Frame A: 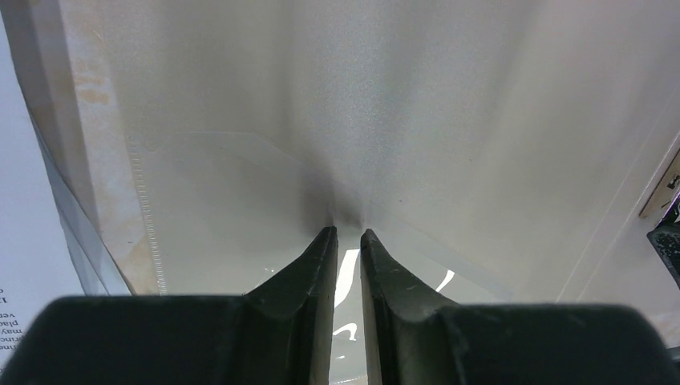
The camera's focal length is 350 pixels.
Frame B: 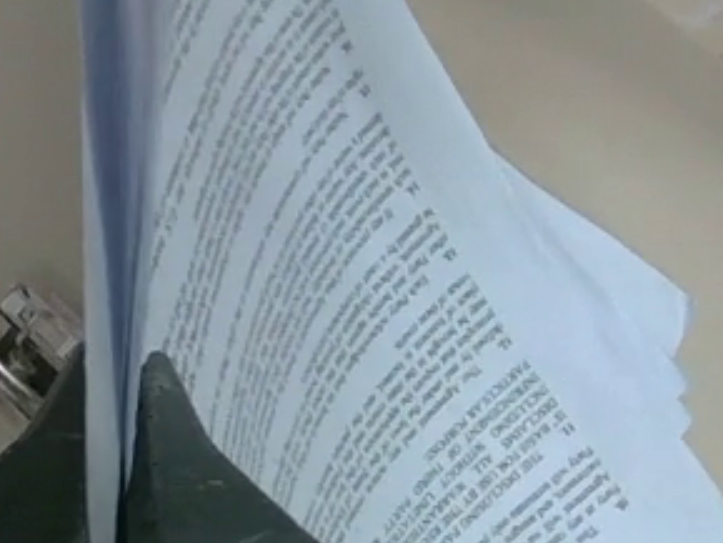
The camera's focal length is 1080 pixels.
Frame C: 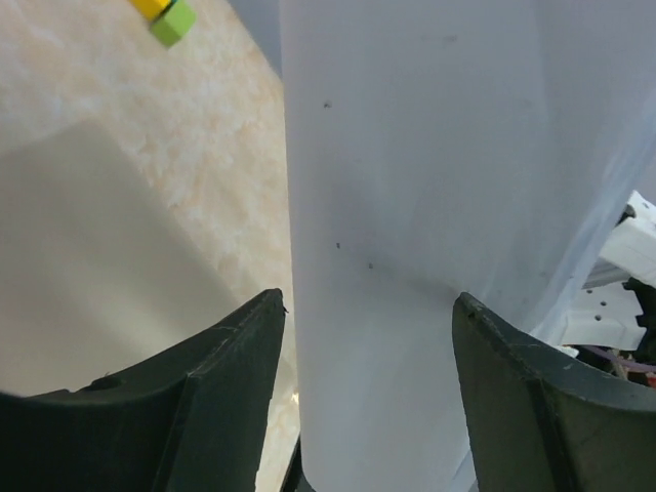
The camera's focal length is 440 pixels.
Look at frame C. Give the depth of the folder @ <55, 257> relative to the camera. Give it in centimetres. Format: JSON {"estimate_cm": 33}
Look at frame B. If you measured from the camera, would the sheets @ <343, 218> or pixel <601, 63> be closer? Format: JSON {"estimate": "sheets @ <343, 218>"}
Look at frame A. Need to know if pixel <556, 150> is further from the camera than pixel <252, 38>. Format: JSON {"estimate": true}
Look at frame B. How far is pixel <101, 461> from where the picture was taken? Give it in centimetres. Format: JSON {"estimate_cm": 10}
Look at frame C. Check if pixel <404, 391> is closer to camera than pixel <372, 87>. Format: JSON {"estimate": false}
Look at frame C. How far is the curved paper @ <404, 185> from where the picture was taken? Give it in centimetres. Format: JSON {"estimate_cm": 15}
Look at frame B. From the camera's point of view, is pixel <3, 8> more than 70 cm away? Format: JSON {"estimate": false}
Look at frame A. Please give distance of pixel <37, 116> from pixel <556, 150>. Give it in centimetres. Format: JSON {"estimate_cm": 20}
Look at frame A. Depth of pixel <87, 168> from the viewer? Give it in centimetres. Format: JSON {"estimate_cm": 11}
